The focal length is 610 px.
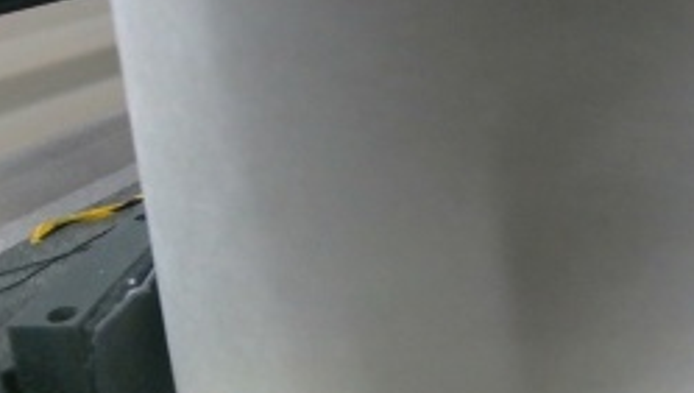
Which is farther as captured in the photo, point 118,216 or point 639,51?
point 118,216

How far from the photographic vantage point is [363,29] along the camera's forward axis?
3.7cm

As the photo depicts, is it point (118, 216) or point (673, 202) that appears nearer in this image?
point (673, 202)

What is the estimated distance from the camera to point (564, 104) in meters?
0.037

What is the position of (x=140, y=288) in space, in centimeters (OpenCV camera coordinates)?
(-2.5, 1.1, 7.6)

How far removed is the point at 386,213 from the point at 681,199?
2.1cm

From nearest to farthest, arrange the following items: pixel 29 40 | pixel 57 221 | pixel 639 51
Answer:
1. pixel 639 51
2. pixel 29 40
3. pixel 57 221

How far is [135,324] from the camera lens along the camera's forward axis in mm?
75

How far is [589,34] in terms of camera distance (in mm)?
35

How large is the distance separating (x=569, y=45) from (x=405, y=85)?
0.010 metres

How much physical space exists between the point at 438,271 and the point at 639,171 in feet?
0.051

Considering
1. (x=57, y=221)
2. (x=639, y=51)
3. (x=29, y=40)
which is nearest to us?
(x=639, y=51)

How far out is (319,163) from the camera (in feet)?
0.140

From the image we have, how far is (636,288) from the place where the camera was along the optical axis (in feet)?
0.145

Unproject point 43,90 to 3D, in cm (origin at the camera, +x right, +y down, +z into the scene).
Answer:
(-71.5, -25.1, 147.4)

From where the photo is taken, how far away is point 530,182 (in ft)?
0.132

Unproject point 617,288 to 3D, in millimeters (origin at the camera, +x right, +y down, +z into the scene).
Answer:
(20, 7, 44)

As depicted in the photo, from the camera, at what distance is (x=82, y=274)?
0.076m

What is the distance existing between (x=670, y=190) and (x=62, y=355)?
6.2 cm

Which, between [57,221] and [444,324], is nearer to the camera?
[444,324]

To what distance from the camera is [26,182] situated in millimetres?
1740
